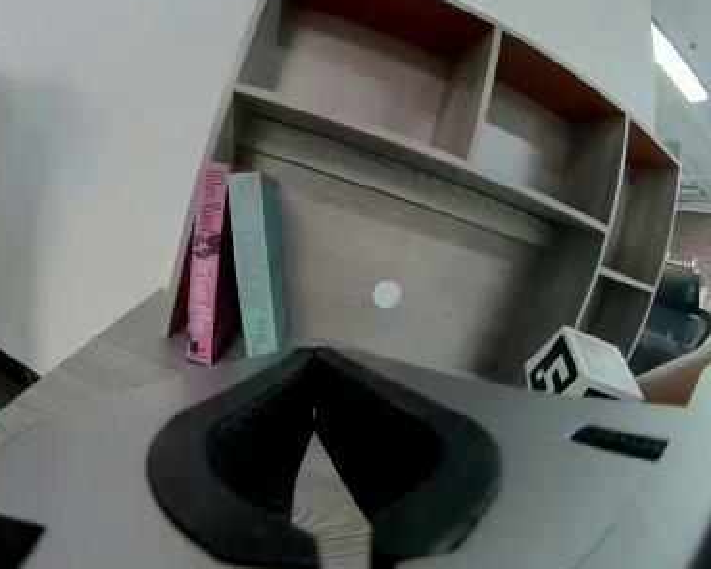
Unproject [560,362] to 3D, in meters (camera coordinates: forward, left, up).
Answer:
(0.222, -0.165, -0.069)

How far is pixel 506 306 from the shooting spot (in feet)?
1.911

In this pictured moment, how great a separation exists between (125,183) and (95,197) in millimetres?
71

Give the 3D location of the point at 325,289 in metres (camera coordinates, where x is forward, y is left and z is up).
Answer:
(0.498, 0.050, -0.009)

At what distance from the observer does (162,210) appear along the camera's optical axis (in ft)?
1.316

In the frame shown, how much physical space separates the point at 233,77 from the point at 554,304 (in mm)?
634

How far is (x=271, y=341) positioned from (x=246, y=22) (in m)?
0.488

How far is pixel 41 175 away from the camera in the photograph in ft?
1.078

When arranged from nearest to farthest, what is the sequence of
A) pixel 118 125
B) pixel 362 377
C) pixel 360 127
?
pixel 362 377 → pixel 360 127 → pixel 118 125

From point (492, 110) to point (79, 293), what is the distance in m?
0.853

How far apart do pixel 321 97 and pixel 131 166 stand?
0.343 metres

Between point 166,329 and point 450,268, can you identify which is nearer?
point 166,329

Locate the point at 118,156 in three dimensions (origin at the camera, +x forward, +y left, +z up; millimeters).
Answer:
(354, 396, 196)

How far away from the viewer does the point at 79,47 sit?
262 mm

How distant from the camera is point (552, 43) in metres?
0.423

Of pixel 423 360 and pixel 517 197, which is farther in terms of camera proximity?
pixel 423 360

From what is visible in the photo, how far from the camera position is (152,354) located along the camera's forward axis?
30.7 centimetres

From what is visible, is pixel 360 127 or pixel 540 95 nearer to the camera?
pixel 360 127

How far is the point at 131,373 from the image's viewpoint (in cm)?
26.5

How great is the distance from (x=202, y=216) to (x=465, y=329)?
0.512m

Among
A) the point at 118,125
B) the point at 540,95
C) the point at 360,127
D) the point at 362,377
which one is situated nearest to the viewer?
the point at 362,377

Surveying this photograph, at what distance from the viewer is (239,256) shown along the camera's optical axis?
0.287 meters

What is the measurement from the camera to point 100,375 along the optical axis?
0.237 m
